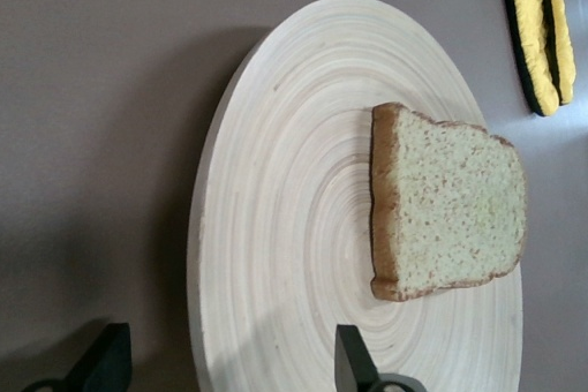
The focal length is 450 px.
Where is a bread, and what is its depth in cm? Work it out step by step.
Pixel: (449, 198)
Endpoints: (447, 122), (449, 287)
Size in pixels = sqrt((449 - 447)^2 + (287 - 122)^2) = 165 px
Physical size: about 10.7 cm
Distance from the camera = focal length * physical size / size in pixels = 450 * 10.7 / 165 = 29.2 cm
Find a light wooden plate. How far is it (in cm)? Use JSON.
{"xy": [280, 270], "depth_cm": 20.8}
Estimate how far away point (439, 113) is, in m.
0.312
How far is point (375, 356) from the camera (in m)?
0.259
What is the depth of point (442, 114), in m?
0.313
